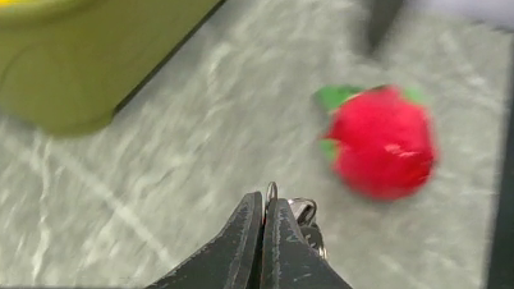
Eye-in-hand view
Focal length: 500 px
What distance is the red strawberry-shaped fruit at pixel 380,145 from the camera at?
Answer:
15.4 in.
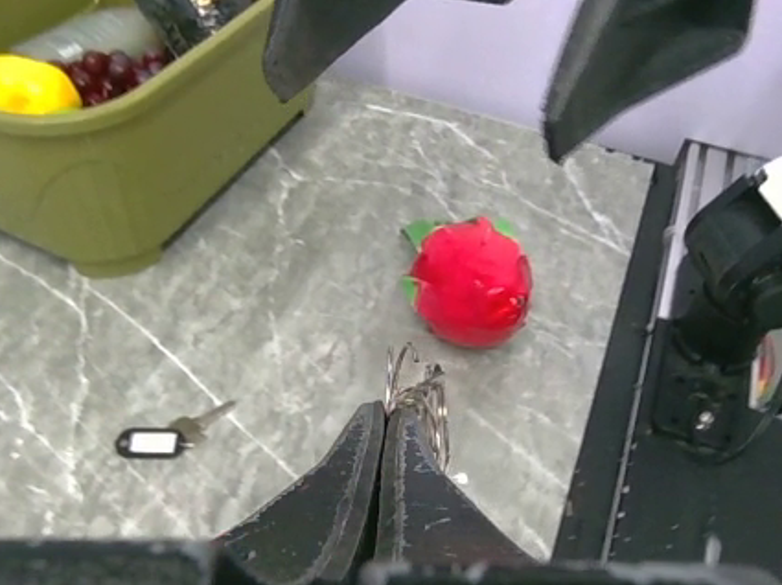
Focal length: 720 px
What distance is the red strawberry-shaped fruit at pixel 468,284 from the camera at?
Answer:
19.8 in.
